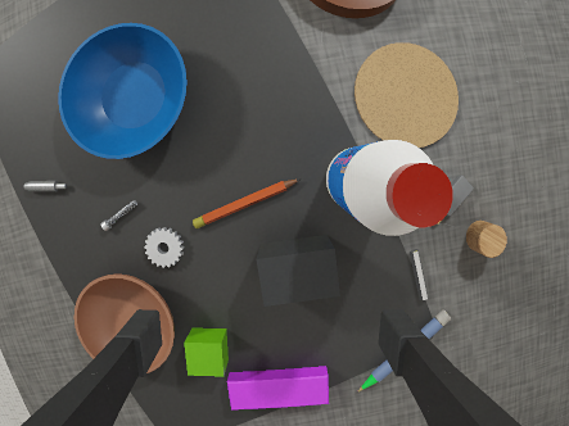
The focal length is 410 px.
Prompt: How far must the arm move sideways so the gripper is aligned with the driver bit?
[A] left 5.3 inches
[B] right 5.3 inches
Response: [B]

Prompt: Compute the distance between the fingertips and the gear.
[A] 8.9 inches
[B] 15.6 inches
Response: [A]

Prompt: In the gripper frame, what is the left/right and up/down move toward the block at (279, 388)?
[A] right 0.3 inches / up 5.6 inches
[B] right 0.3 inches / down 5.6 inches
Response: [B]

